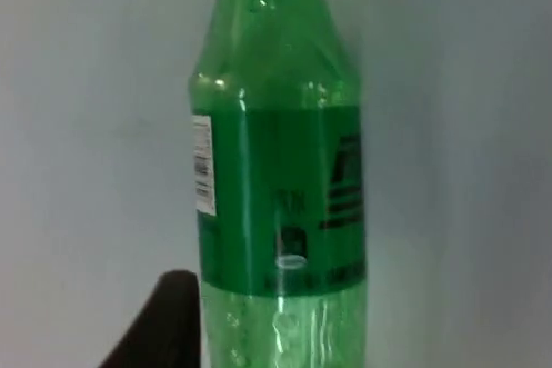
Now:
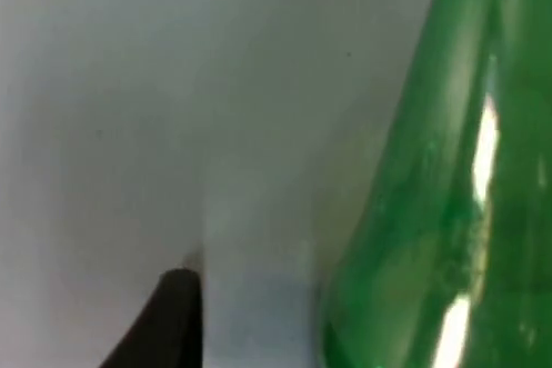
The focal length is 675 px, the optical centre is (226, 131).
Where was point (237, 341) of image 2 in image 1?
[178, 128]
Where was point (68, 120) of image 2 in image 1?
[112, 23]
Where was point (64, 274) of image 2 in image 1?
[106, 92]
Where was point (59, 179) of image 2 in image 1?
[107, 49]
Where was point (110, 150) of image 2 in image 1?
[128, 37]
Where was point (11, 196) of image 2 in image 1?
[87, 56]
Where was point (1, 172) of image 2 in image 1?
[84, 45]
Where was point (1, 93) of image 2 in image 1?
[87, 11]
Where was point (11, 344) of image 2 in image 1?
[81, 124]
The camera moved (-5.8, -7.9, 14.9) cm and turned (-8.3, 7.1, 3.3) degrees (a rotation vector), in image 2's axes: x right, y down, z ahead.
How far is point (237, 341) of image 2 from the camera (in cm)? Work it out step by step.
Same point in image 1: (178, 128)
Lens distortion: small
With the camera's turn undone = (178, 128) rotated by (8.3, -7.1, -3.3) degrees = (89, 34)
Disparity in y = 34 - 341 = -307 px
Pixels from centre = 34 - 131 = -97 px
Depth = (focal length * move down - pixels from centre * move ahead) / disparity = (675 * (-7.9) - (-97) * 14.9) / (-307) = (-5332.5 - (-1445.3)) / (-307) = -3887.2 / (-307) = 12.7 cm
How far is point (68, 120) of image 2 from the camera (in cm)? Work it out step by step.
Same point in image 1: (112, 23)
Lens distortion: small
With the camera's turn undone = (112, 23) rotated by (8.3, -7.1, -3.3) degrees = (9, -76)
Disparity in y = -76 - 120 = -196 px
Pixels from centre = -76 - 131 = -207 px
Depth = (focal length * move down - pixels from centre * move ahead) / disparity = (675 * (-7.9) - (-207) * 14.9) / (-196) = (-5332.5 - (-3084.3)) / (-196) = -2248.2 / (-196) = 11.5 cm
